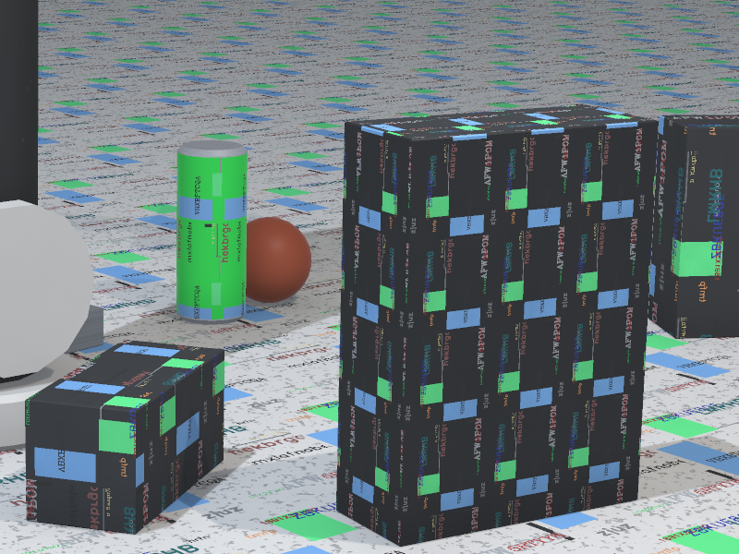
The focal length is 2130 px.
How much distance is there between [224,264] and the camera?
1600mm

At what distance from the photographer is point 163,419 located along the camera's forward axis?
1181mm

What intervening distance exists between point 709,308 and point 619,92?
135.2 cm

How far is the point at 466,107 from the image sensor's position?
2.751m

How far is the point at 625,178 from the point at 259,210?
2.977 feet

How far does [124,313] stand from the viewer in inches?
64.51

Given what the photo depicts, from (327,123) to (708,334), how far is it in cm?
105.9

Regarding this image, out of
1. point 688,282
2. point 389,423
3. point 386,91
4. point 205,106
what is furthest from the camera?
point 386,91

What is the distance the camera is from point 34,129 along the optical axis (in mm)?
1305

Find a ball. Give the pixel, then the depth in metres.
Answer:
[275,259], 1.647 metres

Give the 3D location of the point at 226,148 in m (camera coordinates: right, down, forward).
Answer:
(-0.107, -0.096, 1.591)

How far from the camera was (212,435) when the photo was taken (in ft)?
4.145

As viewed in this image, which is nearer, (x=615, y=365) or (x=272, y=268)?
(x=615, y=365)

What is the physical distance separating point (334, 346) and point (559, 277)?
413mm

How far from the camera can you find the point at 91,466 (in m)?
1.155

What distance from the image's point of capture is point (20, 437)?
1.296 metres

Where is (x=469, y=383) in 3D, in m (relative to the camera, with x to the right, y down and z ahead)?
(0.054, 0.058, 1.150)

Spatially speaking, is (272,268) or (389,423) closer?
(389,423)
